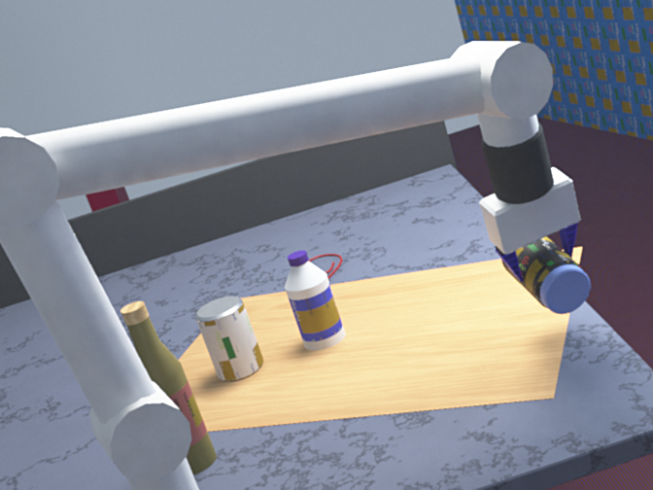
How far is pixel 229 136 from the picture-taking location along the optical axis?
1007 millimetres

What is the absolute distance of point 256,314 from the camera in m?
1.717

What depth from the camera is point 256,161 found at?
2149 millimetres

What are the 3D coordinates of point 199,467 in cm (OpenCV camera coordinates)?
(-16.2, 28.3, 127.8)

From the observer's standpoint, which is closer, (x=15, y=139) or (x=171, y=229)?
(x=15, y=139)

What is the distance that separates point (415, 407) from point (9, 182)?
0.591 m

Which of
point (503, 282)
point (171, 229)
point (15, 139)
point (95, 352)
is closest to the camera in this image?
point (15, 139)

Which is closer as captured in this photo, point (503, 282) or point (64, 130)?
point (64, 130)

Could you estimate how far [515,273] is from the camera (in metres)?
1.255

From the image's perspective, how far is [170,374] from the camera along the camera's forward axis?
124.0cm

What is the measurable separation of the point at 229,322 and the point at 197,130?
20.40 inches

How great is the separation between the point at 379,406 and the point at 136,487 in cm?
35.7

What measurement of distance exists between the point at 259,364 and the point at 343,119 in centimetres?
56.4

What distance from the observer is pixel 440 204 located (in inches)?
77.39

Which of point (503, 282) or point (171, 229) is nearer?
point (503, 282)

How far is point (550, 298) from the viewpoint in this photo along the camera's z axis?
4.000 ft

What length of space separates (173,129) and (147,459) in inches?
13.36

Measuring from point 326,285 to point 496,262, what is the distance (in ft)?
0.998

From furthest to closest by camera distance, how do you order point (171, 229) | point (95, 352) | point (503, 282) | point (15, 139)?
point (171, 229)
point (503, 282)
point (95, 352)
point (15, 139)

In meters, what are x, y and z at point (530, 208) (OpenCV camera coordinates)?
(0.247, -0.044, 1.202)

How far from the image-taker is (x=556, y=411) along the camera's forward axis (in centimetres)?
116.3

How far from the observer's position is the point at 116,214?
84.66 inches

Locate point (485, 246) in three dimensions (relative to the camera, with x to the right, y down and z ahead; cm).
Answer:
(27.1, 0.2, 169.7)
